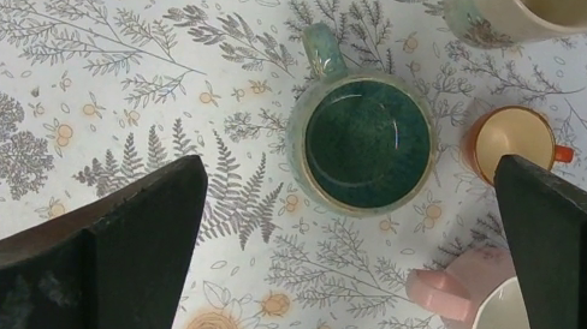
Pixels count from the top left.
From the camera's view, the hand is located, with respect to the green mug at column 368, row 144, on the left.
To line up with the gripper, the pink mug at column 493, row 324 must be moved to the left in this image.
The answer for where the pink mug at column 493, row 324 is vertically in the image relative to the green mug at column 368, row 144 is down.
